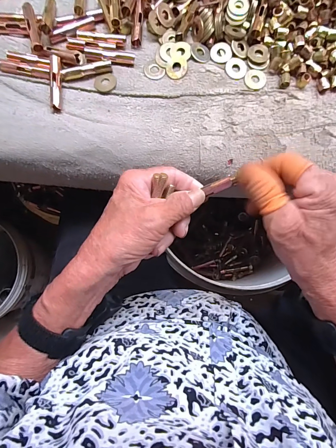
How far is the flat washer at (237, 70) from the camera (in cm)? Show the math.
Opposite edges: (236, 57), (236, 80)
True size ≈ 2.2 cm
Size in the image = 80 - 57 = 23 px
Focal length ≈ 270 px
Depth = focal length * true size / size in the image = 270 * 2.2 / 23 = 25.8 cm
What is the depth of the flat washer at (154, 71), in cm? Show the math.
Opposite edges: (143, 71), (165, 71)
True size ≈ 2.2 cm
Size in the image = 165 - 143 = 22 px
Depth = focal length * true size / size in the image = 270 * 2.2 / 22 = 27.0 cm
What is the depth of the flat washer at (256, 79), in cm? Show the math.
Opposite edges: (243, 79), (266, 79)
True size ≈ 2.3 cm
Size in the image = 266 - 243 = 23 px
Depth = focal length * true size / size in the image = 270 * 2.3 / 23 = 27.0 cm
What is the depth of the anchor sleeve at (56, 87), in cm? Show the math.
Opposite edges: (55, 55), (56, 112)
True size ≈ 5.4 cm
Size in the image = sqrt((56 - 55)^2 + (112 - 55)^2) = 57 px
Depth = focal length * true size / size in the image = 270 * 5.4 / 57 = 25.6 cm
